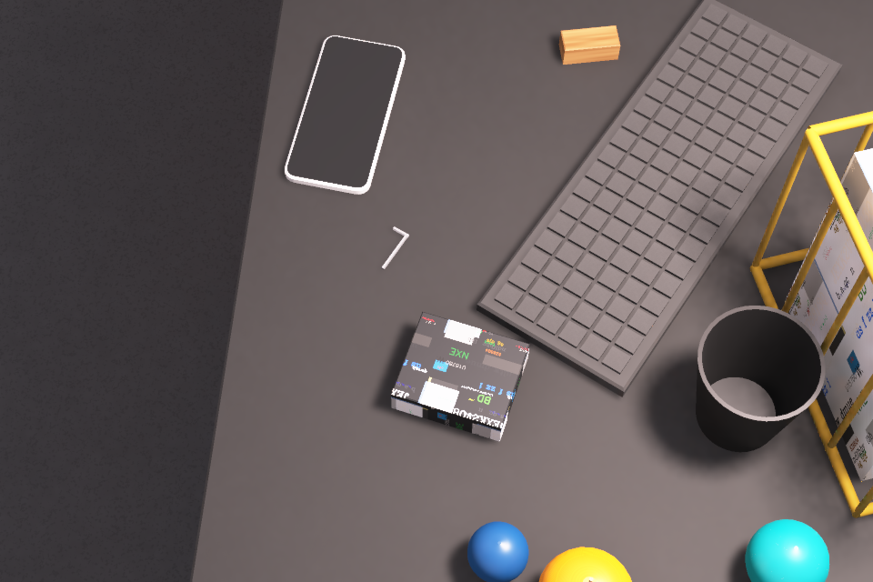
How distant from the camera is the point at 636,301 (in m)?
1.14

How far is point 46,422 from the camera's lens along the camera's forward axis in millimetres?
1857

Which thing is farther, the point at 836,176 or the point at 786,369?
the point at 786,369

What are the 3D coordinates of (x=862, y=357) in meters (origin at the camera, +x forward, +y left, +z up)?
(1.033, -0.294, -0.046)

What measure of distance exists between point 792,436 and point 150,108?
1.23 metres

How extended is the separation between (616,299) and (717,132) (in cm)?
17.7

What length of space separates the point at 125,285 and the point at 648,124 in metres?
0.94

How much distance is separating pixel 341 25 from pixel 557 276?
1.003 feet

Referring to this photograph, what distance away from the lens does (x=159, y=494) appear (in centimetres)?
181.5

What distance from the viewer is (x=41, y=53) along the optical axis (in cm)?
211.6

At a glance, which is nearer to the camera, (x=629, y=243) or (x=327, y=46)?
(x=629, y=243)

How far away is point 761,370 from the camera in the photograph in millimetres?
1106

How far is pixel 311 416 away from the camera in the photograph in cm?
111.0

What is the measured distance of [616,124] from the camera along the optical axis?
1215 millimetres

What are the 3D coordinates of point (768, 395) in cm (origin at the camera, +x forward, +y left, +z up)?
(111.6, -24.8, -7.8)

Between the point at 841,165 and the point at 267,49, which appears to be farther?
the point at 267,49

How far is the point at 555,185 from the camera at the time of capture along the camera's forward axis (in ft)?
3.95

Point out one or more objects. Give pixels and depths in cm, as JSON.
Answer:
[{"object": "hex key", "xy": [397, 246], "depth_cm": 117.4}, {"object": "phone", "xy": [345, 115], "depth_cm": 122.4}]
